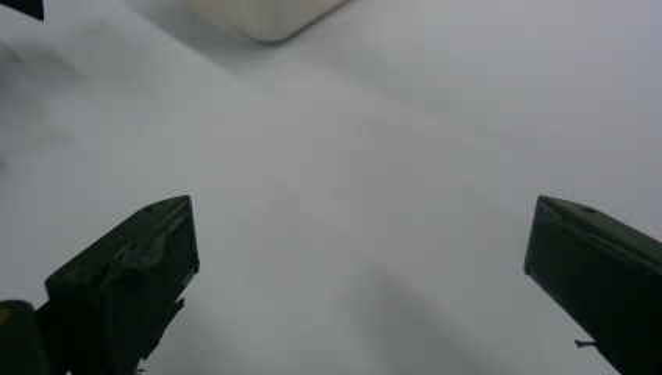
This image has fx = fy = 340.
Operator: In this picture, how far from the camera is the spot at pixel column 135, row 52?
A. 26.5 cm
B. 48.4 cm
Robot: A
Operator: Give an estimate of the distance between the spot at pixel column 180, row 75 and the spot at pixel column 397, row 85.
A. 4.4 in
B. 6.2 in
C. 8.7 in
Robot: B
